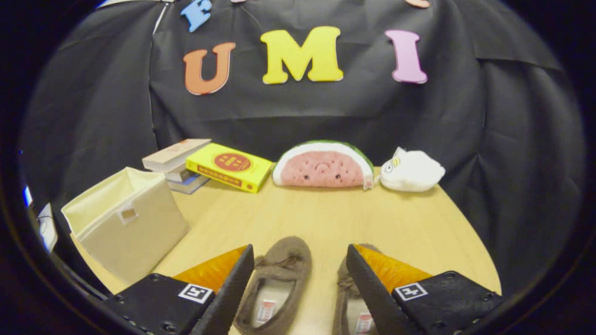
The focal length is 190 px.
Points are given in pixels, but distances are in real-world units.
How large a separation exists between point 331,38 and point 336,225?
821mm

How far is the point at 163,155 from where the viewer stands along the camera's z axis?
58.9 centimetres

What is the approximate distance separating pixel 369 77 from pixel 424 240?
0.712m

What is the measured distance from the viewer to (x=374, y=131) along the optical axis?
0.769m

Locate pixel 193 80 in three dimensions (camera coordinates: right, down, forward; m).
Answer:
(-0.582, -0.537, 0.818)

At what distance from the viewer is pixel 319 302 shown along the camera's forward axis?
0.211 metres

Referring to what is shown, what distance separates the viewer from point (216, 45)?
2.365 ft

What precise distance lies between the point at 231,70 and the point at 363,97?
2.100 feet

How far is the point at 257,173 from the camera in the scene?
1.984ft

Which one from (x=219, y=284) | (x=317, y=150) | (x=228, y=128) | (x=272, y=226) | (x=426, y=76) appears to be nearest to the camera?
(x=219, y=284)

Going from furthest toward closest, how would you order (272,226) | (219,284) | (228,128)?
(228,128) → (272,226) → (219,284)

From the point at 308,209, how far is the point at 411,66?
783 mm

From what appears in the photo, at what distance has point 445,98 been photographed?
0.620 metres

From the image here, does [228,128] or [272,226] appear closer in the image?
[272,226]

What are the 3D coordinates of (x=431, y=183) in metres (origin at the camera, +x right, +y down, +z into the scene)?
(0.384, 0.058, 0.452)

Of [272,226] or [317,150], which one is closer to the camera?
[272,226]

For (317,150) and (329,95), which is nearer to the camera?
(317,150)

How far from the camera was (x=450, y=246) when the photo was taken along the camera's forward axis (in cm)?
27.2

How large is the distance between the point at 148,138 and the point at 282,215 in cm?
108.1

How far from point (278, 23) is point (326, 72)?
1.257 ft

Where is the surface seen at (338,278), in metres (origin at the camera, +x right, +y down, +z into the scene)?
(0.065, 0.214, 0.260)

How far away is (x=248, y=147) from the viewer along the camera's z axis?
906 millimetres

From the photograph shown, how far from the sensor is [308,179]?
1.822ft
